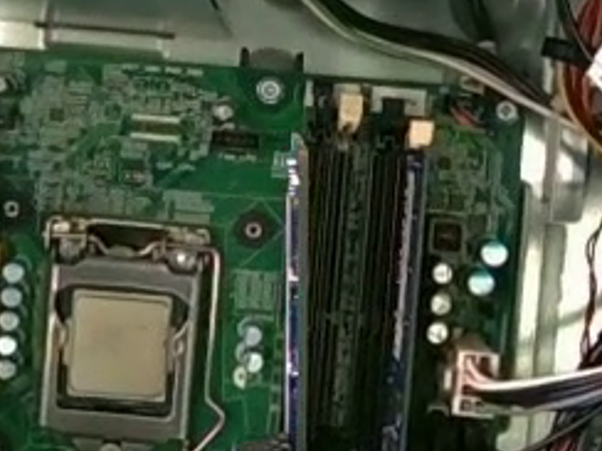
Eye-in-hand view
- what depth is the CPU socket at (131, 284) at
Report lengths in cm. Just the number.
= 29.6
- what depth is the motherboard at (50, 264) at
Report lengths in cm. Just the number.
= 29.7
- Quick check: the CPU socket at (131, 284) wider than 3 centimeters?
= yes
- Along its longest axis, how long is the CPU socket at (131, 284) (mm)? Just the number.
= 66
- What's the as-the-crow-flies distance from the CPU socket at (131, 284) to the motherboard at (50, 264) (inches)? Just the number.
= 1.0
